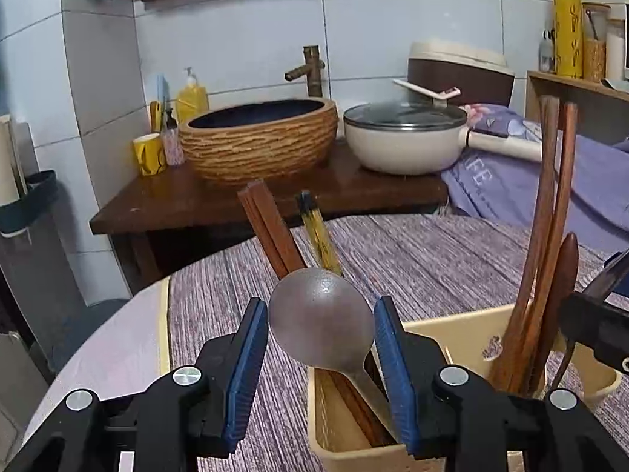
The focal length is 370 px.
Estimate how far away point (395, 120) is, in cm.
73.6
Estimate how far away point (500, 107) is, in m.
0.868
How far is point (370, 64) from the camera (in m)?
1.068
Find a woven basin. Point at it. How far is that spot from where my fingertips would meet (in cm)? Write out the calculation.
Where the fingertips would meet: pixel (322, 307), depth ≈ 13.1 cm
Woven basin: pixel (233, 146), depth ≈ 71.4 cm
Forward = object depth - fingertip depth = 71.4 - 13.1 = 58.3 cm
Right of the fingertips ≈ -17.5 cm
Down from the fingertips ≈ -16.2 cm
Straight-line distance = √(forward² + right² + down²) = √(58.3² + (-17.5)² + (-16.2)²) = 63.0 cm
